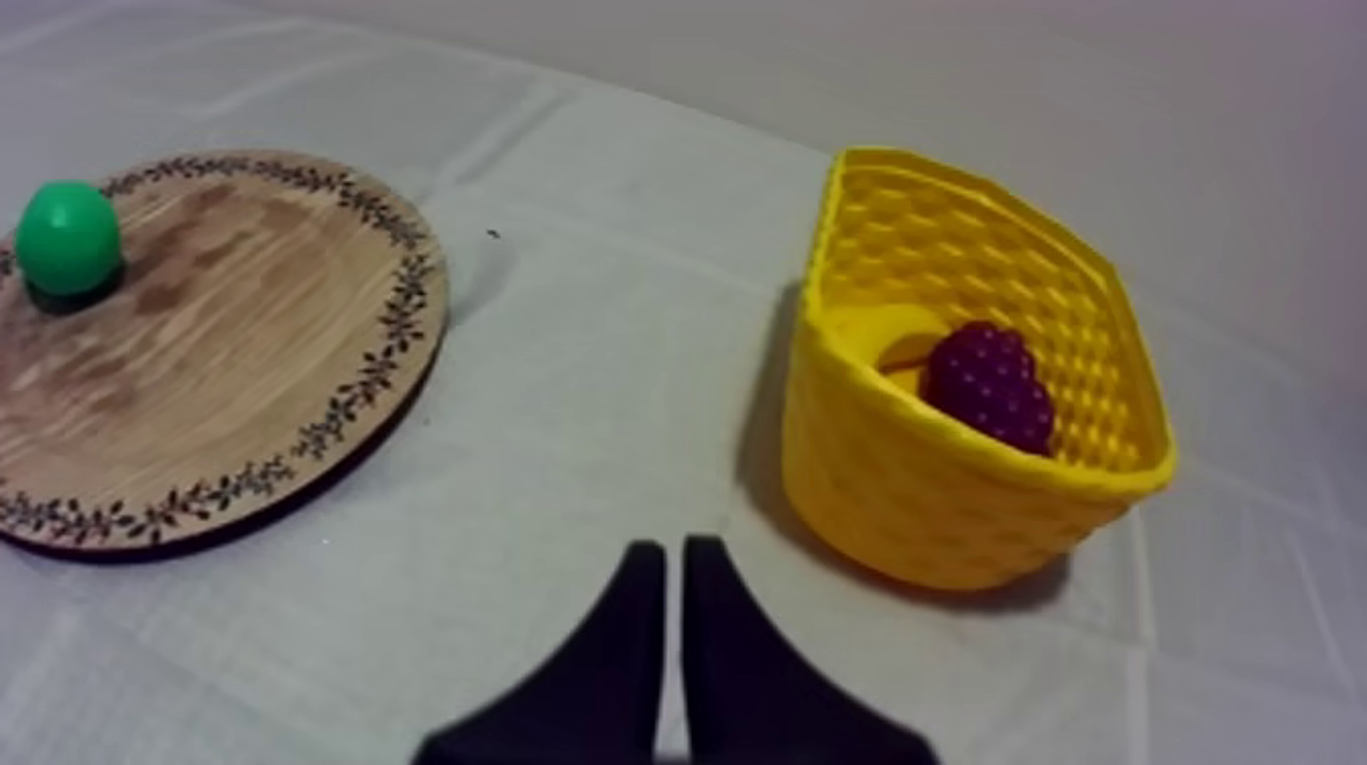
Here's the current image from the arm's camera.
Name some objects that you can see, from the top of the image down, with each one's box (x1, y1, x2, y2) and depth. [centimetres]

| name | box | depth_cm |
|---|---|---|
| yellow basket | [783, 149, 1176, 590] | 44.7 |
| round wooden board | [0, 151, 448, 555] | 35.4 |
| green ball | [16, 181, 122, 297] | 29.6 |
| purple toy berry | [924, 321, 1054, 456] | 39.3 |

